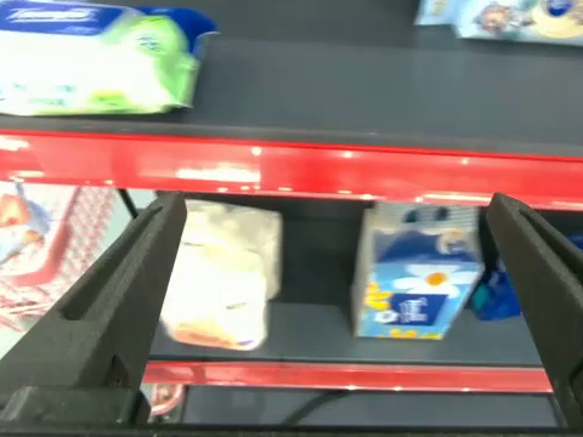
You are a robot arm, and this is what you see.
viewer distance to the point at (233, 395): 38.1 inches
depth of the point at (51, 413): 2.4 inches
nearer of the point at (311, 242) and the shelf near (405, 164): the shelf near (405, 164)
